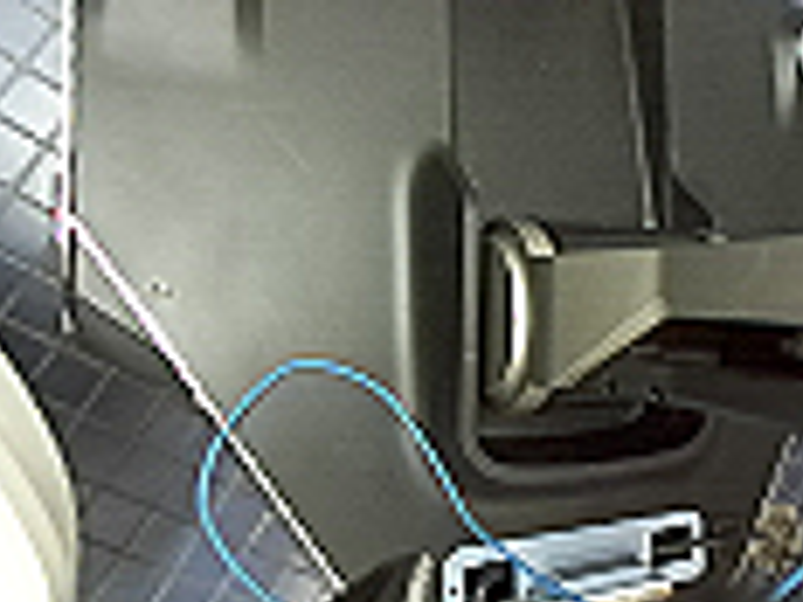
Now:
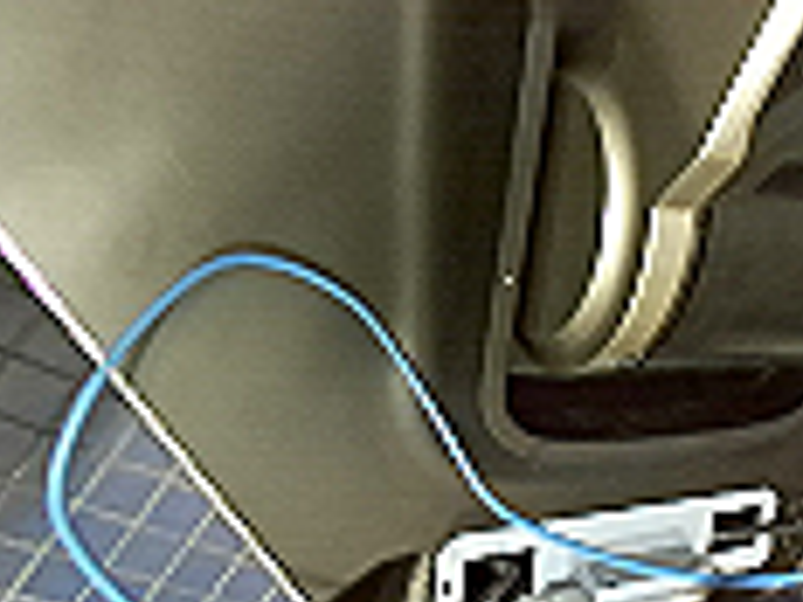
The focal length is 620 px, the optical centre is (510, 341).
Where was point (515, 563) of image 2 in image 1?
[503, 570]
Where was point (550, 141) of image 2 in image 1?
[483, 275]
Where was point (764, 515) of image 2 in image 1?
[694, 532]
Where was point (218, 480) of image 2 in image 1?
[293, 502]
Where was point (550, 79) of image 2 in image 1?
[481, 242]
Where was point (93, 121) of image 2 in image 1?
[226, 289]
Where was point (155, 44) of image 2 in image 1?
[259, 246]
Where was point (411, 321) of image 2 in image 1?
[411, 393]
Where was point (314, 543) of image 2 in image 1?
[356, 552]
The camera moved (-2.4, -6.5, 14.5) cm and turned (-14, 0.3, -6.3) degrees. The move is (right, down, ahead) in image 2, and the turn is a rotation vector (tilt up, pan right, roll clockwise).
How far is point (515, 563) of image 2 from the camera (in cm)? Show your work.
Match in image 1: (503, 570)
Lens distortion: small
Corrected for the turn = (503, 570) rotated by (14, -0.3, 6.3) degrees = (485, 407)
Disparity in y = 407 - 563 = -156 px
Pixels from centre = 407 - 341 = 66 px
Depth = (focal length * move down - pixels from centre * move ahead) / disparity = (620 * (-6.5) - 66 * 14.5) / (-156) = (-4030 - 957) / (-156) = -4987 / (-156) = 32.0 cm
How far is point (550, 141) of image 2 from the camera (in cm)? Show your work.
Match in image 1: (483, 275)
Lens distortion: small
Corrected for the turn = (483, 275) rotated by (14, -0.3, 6.3) degrees = (495, 112)
Disparity in x = 495 - 550 = -55 px
Pixels from centre = 495 - 510 = -15 px
Depth = (focal length * move right - pixels from centre * move ahead) / disparity = (620 * (-2.4) - (-15) * 14.5) / (-55) = (-1488 - (-217.5)) / (-55) = -1270.5 / (-55) = 23.1 cm
